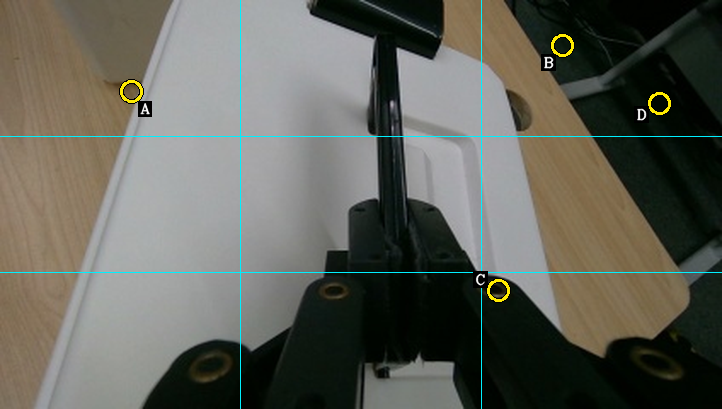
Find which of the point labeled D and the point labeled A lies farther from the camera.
point labeled D
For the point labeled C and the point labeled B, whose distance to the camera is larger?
point labeled B
